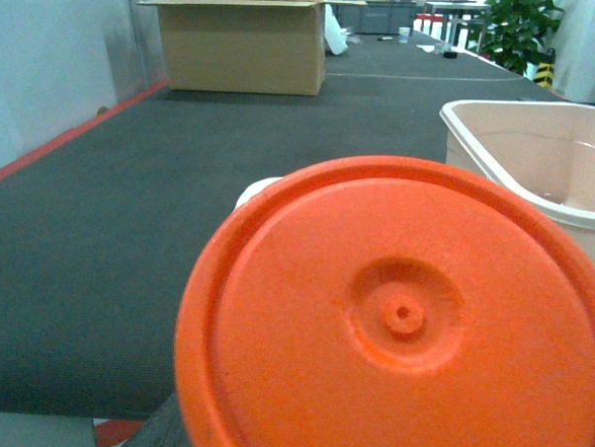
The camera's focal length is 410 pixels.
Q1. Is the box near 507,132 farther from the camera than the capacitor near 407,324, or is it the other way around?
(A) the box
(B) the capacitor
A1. A

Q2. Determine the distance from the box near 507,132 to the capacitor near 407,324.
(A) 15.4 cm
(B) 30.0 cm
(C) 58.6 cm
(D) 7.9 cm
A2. C

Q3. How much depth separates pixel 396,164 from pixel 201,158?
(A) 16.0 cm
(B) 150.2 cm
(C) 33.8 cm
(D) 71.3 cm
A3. D

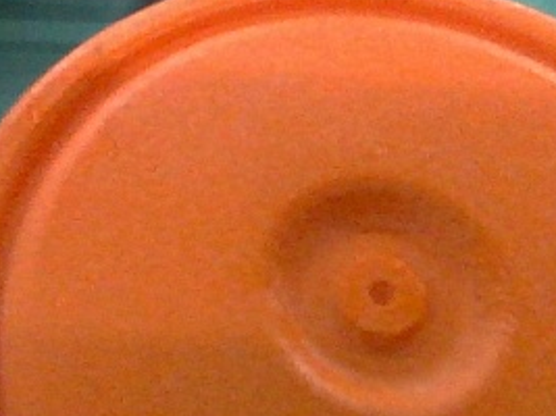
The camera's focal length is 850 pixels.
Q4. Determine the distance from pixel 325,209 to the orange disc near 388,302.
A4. 1.0 cm

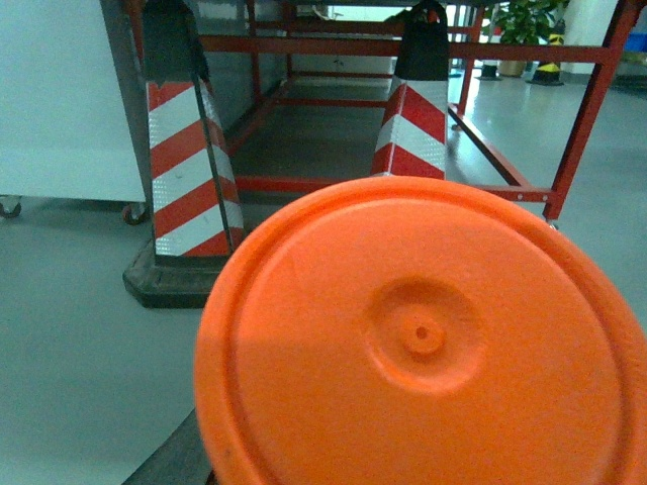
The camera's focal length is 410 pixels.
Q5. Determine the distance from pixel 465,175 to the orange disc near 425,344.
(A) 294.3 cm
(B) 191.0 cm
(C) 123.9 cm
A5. B

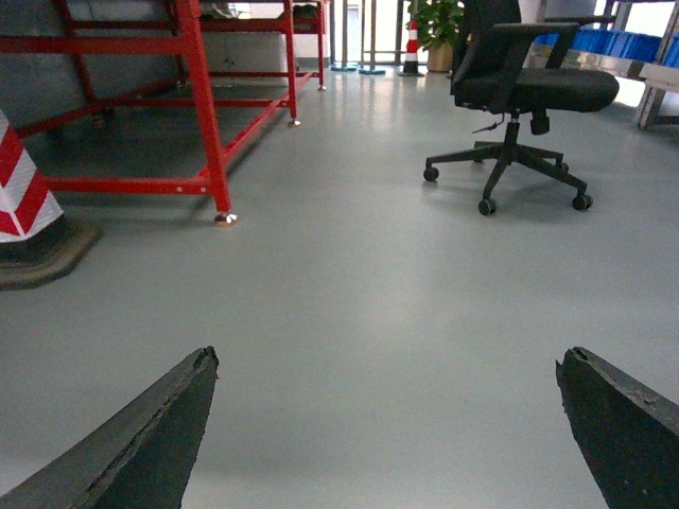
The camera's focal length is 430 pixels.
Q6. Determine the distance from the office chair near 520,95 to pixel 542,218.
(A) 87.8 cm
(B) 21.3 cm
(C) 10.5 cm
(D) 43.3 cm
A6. D

